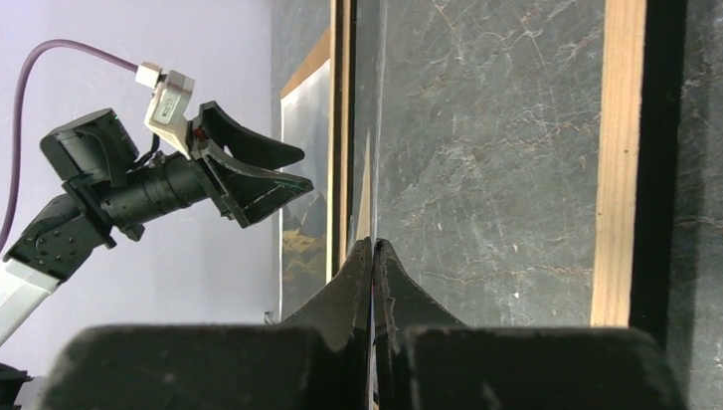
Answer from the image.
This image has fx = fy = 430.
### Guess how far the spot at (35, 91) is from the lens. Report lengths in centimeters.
~79.7 cm

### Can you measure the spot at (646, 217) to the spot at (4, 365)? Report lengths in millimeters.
~673 mm

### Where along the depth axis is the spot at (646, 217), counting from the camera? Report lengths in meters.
~0.147 m

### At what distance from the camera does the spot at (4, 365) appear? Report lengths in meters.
~0.526 m

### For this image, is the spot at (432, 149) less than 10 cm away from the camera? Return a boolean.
false

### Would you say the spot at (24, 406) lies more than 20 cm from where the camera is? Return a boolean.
true

